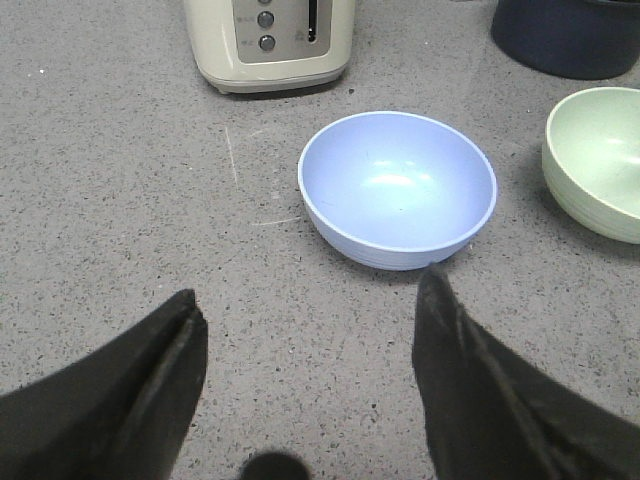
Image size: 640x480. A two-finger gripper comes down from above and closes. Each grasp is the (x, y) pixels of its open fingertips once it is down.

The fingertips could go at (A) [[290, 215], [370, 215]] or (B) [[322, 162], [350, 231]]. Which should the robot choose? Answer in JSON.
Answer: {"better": "A", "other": "too_narrow"}

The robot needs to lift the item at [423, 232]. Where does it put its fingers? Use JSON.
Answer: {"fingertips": [[384, 214], [497, 212]]}

